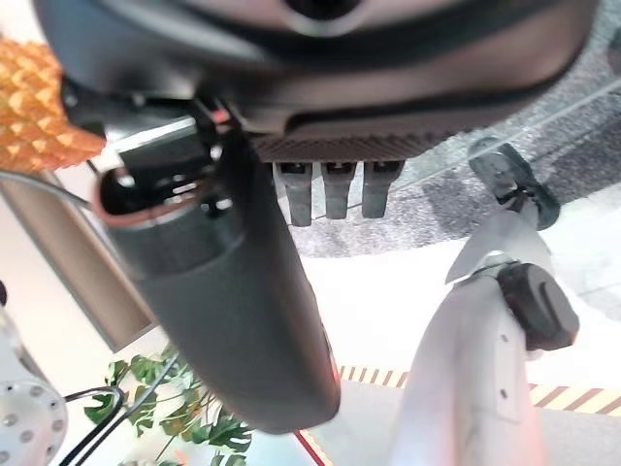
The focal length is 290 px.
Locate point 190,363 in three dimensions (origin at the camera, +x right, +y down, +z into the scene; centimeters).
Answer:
(-3.1, 3.2, 7.8)

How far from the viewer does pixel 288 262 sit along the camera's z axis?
77 mm

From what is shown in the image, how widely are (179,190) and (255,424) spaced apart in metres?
0.08

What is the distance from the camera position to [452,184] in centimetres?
69.0

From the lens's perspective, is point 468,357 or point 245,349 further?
point 468,357

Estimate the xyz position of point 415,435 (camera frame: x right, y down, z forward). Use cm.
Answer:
(7.1, 12.5, 18.9)

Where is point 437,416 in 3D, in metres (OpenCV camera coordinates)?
(0.085, 0.114, 0.189)

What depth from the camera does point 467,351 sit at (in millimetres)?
220

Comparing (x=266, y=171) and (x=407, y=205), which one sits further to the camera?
(x=407, y=205)

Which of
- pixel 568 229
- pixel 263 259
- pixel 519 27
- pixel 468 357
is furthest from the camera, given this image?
pixel 568 229

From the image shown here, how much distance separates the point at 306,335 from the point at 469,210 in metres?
0.73

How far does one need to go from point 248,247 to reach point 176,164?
2.2 centimetres

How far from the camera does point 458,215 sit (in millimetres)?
719

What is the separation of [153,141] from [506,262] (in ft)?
1.20

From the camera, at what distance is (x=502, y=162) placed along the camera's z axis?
0.60 m

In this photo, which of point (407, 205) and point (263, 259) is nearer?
point (263, 259)

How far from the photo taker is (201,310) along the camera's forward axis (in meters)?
0.07

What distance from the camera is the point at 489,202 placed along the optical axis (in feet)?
2.17

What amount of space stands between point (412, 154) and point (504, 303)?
25.9 cm

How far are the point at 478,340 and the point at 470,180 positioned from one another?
54.0 cm

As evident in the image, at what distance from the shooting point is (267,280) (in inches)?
2.82

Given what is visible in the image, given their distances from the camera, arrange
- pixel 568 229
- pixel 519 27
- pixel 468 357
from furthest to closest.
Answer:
pixel 568 229, pixel 468 357, pixel 519 27

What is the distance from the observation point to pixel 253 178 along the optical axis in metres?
0.07
